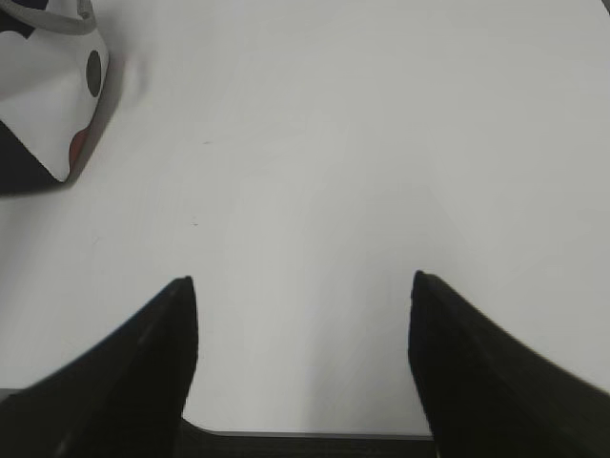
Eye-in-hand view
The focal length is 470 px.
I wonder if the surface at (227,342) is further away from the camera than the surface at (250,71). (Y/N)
N
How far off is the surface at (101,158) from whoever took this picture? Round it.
47 cm
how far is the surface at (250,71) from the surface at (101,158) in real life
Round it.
18 cm
